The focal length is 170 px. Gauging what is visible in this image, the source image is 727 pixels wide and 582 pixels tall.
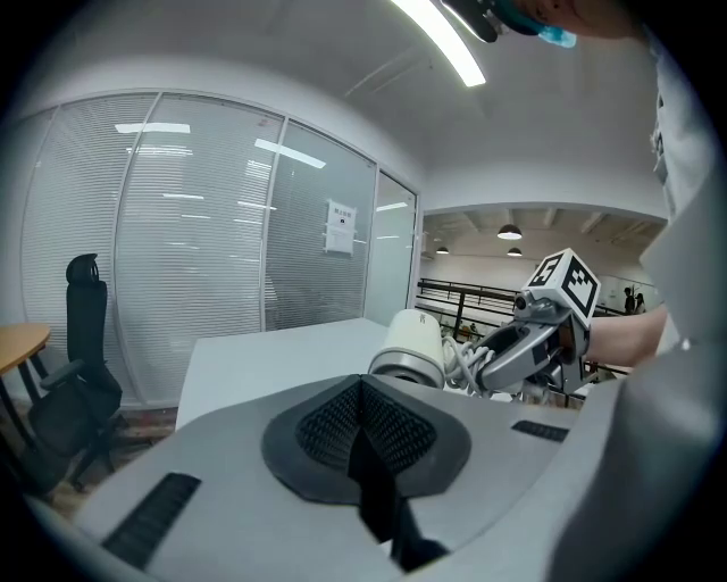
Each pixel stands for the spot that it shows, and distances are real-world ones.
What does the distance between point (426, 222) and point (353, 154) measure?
3539mm

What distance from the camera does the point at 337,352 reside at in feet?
2.142

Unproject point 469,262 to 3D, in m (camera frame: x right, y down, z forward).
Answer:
(3.370, -0.844, 4.698)

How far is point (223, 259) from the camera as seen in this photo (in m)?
0.942

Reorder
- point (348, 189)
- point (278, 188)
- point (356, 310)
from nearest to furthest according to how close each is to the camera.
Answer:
point (278, 188) → point (348, 189) → point (356, 310)

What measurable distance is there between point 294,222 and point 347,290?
0.781 m

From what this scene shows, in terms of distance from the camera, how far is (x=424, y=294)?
300.3 cm

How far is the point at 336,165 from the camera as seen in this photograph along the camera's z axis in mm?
1374

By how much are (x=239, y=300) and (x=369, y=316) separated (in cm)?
134.2

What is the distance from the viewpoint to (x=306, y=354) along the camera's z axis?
616mm

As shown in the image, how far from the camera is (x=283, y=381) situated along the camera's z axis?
17.28 inches

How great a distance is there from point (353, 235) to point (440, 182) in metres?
1.756

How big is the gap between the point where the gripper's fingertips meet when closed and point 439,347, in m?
0.083

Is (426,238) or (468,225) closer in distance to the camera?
(468,225)

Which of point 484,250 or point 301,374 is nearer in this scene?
point 301,374

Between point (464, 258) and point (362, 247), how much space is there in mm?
4483

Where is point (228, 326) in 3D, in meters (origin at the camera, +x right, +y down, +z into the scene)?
(-0.910, 0.260, 1.003)

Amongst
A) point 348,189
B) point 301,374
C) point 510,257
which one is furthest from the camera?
point 510,257

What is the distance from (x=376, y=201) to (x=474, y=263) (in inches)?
172.19

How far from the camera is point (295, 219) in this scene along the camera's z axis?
4.049 feet

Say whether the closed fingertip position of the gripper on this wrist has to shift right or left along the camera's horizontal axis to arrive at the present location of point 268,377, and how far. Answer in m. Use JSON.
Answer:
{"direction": "left", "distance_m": 0.280}

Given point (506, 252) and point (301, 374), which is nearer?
point (301, 374)

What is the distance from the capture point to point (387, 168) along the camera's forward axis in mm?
1782

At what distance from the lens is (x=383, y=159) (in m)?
1.746

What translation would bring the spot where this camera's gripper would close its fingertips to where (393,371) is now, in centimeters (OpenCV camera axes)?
(1.9, 1.3, 1.9)

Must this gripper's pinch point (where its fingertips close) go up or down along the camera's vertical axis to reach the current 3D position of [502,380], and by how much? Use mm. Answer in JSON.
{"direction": "down", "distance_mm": 30}

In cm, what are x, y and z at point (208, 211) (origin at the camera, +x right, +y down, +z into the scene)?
(-97.5, -49.9, 82.7)
